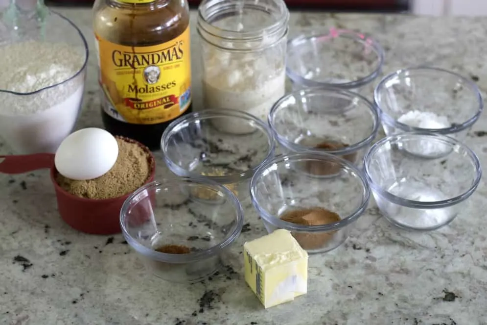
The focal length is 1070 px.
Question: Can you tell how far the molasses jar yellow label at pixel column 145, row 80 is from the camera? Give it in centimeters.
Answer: It's 93.7 cm away.

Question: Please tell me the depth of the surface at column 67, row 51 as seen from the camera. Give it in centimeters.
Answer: It's roughly 97.6 cm from the lens.

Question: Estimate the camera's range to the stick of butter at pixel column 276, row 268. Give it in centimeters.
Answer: It's 82.4 cm away.

